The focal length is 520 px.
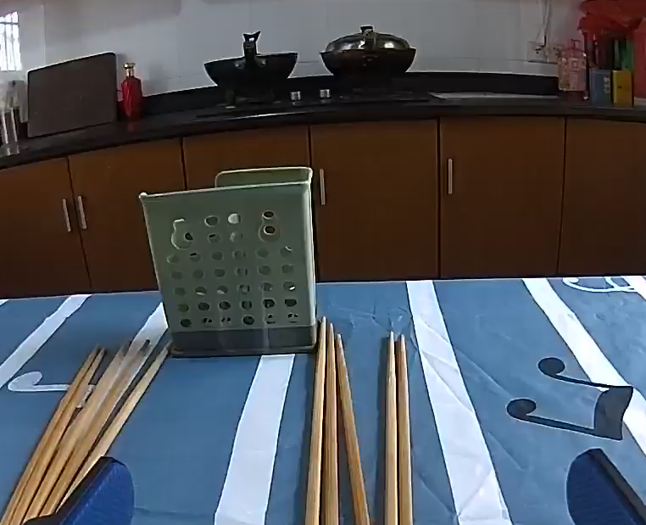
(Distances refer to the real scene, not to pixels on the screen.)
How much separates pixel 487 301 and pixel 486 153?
1136 millimetres

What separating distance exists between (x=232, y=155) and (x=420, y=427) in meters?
1.321

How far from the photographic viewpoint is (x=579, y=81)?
1.883 meters

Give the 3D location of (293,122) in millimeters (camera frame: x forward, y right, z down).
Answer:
(1506, -88, -412)

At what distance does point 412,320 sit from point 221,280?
0.597ft

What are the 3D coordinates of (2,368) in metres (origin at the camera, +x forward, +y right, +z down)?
(0.436, -0.315, 0.096)

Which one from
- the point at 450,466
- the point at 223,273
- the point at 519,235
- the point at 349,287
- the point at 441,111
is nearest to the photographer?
the point at 450,466

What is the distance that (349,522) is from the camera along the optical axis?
0.257 metres

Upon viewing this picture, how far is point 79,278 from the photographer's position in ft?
5.427

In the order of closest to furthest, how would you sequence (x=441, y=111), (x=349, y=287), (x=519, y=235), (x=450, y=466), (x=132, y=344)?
1. (x=450, y=466)
2. (x=132, y=344)
3. (x=349, y=287)
4. (x=441, y=111)
5. (x=519, y=235)

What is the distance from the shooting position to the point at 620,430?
11.85 inches

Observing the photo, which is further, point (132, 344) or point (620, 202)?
point (620, 202)

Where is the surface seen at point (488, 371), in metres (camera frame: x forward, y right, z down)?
(0.390, 0.130, 0.085)

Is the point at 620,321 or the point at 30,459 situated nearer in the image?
the point at 30,459

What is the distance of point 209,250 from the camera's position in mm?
410

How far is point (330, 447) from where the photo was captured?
0.312 m

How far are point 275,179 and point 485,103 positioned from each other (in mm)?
1271

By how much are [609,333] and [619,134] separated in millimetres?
1378

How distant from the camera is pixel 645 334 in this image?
0.423m

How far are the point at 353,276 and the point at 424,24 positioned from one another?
1.089 meters

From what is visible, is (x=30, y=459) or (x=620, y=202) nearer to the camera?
(x=30, y=459)

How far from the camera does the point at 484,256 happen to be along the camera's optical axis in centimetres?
165.0

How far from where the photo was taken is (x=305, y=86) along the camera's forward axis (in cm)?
184.4
